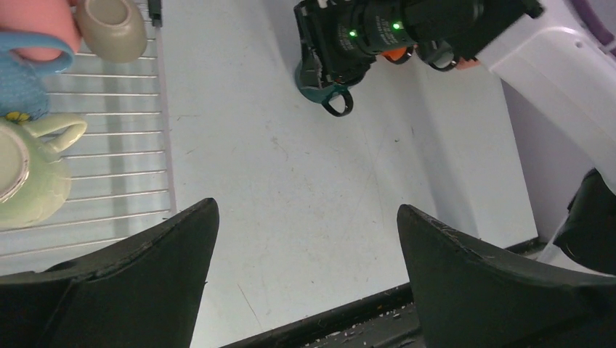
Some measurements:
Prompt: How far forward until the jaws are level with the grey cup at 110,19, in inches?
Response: The grey cup at 110,19: 10 inches.

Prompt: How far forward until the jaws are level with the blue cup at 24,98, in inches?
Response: The blue cup at 24,98: 6 inches.

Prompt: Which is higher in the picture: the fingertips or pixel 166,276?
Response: The fingertips are higher in the picture.

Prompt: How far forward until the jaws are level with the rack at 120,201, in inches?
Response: The rack at 120,201: 5 inches.

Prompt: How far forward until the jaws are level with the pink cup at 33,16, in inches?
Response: The pink cup at 33,16: 8 inches.

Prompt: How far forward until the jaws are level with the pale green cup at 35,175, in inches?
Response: The pale green cup at 35,175: 3 inches.

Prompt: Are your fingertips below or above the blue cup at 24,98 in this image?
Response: In the image, the fingertips are below the blue cup at 24,98.

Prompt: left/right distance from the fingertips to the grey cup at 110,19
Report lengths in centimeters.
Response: Maybe 20 centimeters to the left.

